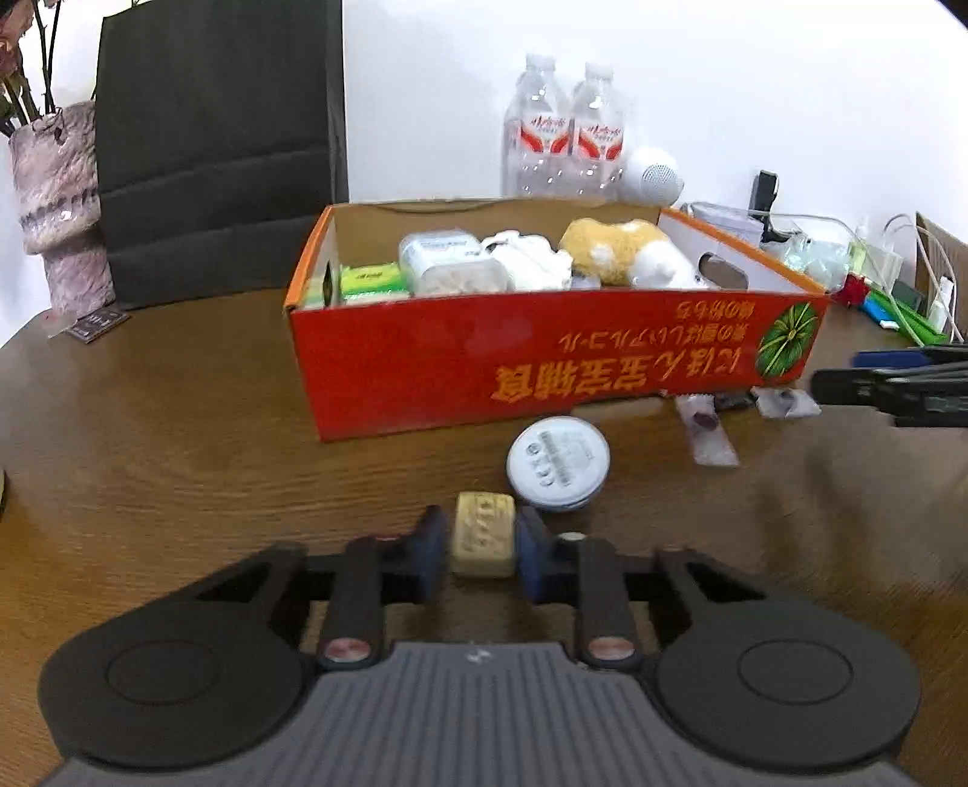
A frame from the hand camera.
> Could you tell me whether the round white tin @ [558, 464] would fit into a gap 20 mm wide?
No
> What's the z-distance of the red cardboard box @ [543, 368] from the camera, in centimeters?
21.1 cm
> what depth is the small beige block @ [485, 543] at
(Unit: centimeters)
14.7 cm
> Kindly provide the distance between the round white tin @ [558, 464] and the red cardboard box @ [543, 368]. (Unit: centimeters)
5.4 cm
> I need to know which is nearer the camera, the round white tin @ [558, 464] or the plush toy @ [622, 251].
The round white tin
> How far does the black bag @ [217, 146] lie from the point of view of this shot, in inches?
11.6 in
